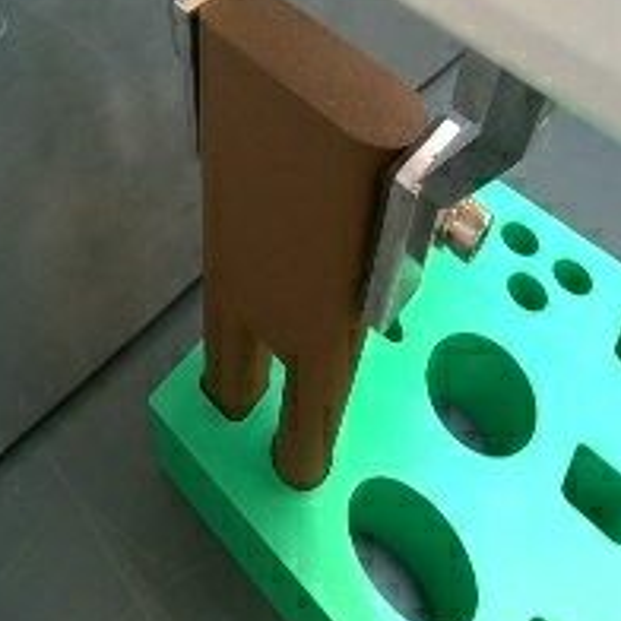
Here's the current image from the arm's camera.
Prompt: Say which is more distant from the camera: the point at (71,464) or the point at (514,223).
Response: Comparing the point at (71,464) with the point at (514,223), the object at greater depth is the point at (514,223).

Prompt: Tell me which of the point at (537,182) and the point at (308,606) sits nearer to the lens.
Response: Of the point at (537,182) and the point at (308,606), the lower depth value goes to the point at (308,606).

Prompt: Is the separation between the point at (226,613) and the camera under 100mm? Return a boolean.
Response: false

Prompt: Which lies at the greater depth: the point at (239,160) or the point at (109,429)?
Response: Depth comparison of the point at (239,160) and the point at (109,429): the farther is the point at (109,429).

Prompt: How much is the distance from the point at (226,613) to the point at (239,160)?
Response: The straight-line distance between the point at (226,613) and the point at (239,160) is 168mm.

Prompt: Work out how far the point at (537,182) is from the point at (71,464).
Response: Measured in 3D, the distance from the point at (537,182) to the point at (71,464) is 384mm.

